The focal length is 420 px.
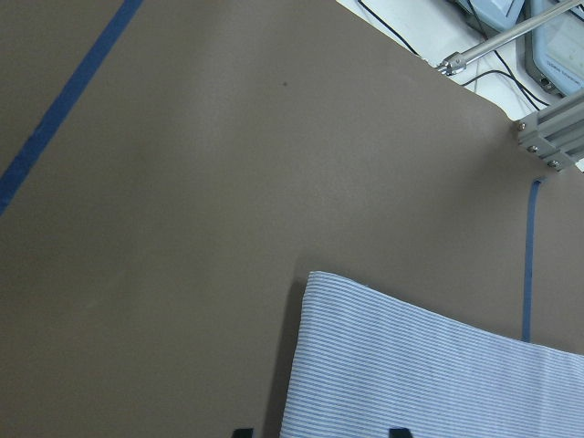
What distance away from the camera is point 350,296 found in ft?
0.970

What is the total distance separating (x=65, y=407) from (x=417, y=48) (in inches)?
22.95

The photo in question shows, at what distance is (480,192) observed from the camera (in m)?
0.396

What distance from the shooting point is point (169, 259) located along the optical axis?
0.831ft

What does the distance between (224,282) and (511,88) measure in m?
0.606

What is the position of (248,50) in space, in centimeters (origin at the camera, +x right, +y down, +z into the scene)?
(-3.4, -13.1, 32.5)

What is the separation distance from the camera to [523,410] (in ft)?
1.110

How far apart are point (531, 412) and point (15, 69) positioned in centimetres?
44.0

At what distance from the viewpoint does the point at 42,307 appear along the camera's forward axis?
218 millimetres

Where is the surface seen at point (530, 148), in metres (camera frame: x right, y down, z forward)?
(0.245, -0.075, 0.436)

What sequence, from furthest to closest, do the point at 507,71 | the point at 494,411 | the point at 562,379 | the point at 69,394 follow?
the point at 507,71 → the point at 562,379 → the point at 494,411 → the point at 69,394

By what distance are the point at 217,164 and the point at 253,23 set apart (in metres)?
0.129

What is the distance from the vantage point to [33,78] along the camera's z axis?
249 mm

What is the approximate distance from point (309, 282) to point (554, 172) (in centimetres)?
33.4

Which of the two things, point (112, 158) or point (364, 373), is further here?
point (364, 373)

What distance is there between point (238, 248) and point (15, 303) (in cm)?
12.4

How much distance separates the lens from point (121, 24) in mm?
284

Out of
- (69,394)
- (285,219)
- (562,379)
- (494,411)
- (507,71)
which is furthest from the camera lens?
(507,71)

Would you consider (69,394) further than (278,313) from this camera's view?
No

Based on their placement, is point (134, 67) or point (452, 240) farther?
point (452, 240)

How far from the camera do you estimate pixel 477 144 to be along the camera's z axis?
0.414m

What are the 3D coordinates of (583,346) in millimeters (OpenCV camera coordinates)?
(274, 117, 397)

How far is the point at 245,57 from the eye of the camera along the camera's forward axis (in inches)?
12.65
